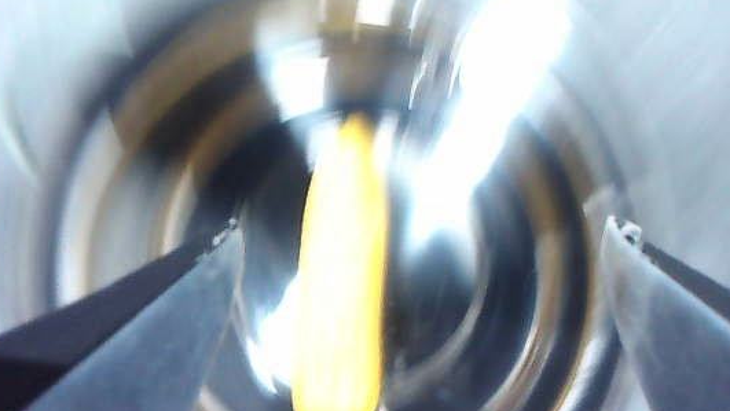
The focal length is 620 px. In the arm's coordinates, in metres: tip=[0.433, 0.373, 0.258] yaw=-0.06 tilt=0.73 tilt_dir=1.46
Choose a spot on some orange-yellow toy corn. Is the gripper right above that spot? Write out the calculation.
Orange-yellow toy corn: pixel (336, 293)
Where the gripper would land: (409, 303)
Gap right in the image: about -0.033 m
Gap up in the image: about 0.001 m
Image right, in the arm's axes = (cos(yaw), sin(yaw)) = (cos(-0.06), sin(-0.06)) = (0.998, -0.060)
Image up, in the arm's axes = (-sin(yaw), cos(yaw)) = (0.060, 0.998)
Move = gap right * image right + gap up * image up = -0.033 * (0.998, -0.060) + 0.001 * (0.060, 0.998) = (-0.033, 0.003) m
Target = tip + move = (0.433, 0.373) + (-0.033, 0.003) = (0.400, 0.376) m
Distance to move = sqrt((-0.033)^2 + 0.003^2) = 0.033 m
Lined up (within 0.02 m)? 0.033 >= 0.02, so no
